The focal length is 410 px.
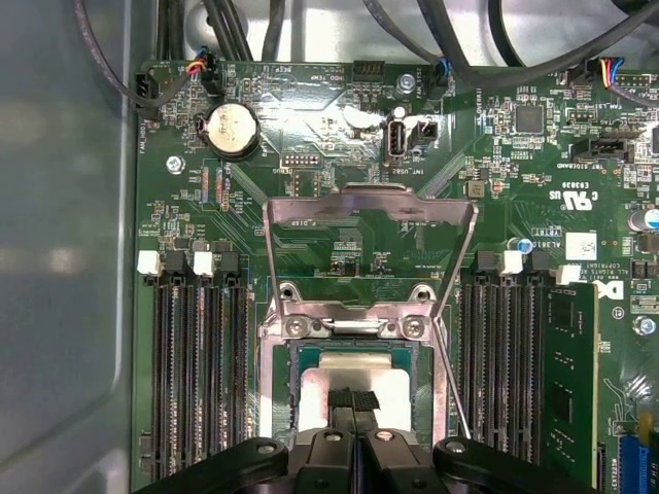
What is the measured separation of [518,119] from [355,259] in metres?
0.090

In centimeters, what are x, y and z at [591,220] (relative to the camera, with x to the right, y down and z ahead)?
(11.0, -1.3, 17.0)

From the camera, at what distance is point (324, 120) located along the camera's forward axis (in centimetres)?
16.9

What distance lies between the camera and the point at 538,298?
164mm

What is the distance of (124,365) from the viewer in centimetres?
16.2

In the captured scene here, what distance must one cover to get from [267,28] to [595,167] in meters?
0.157

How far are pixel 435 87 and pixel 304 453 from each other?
0.453 feet

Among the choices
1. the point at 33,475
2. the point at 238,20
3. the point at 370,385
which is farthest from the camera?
the point at 238,20

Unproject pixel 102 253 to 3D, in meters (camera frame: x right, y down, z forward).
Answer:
(-0.083, 0.001, 0.148)

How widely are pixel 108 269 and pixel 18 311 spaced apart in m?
0.047

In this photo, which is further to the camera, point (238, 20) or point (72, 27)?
point (238, 20)

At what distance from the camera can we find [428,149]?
17.0cm

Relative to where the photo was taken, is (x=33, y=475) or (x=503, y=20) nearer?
(x=33, y=475)

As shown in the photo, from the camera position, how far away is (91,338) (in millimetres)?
142

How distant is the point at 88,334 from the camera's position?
14.0 cm

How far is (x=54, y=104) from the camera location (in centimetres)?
12.0

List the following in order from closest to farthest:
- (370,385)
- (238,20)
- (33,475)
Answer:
(33,475) < (370,385) < (238,20)

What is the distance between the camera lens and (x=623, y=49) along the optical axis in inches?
7.24

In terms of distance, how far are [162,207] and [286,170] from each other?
0.177ft

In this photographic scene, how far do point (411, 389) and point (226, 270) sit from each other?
8.7 cm

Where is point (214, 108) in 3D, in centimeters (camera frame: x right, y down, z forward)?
(-4.6, -5.8, 16.4)

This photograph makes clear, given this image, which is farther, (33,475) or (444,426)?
(444,426)

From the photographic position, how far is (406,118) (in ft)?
0.552
